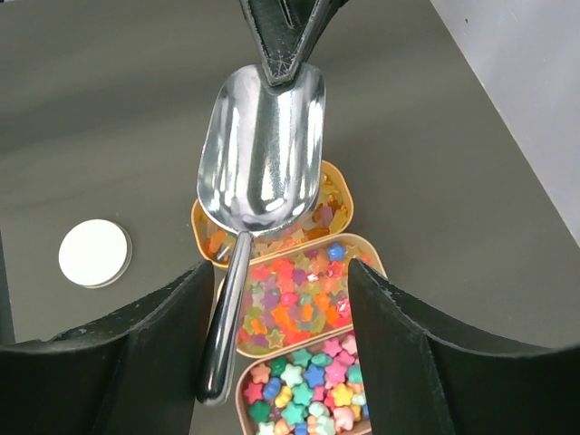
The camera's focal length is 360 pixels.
(1) Approach-axis distance from fingertips to the shiny metal scoop at pixel <258, 176>, please. Measure in inches. Leave out the unit.
Solution: 1.7
(2) Determine the left-right offset of the gummy tray at pixel <335, 199> from the fingertips. Measure in inches. Leave out the unit. Count right as positive.
Solution: 2.5
(3) The gummy tray at pixel <335, 199>: how far in front of the fingers, along the direction the hand points, in inches? Leave out the unit.
Solution: 9.0
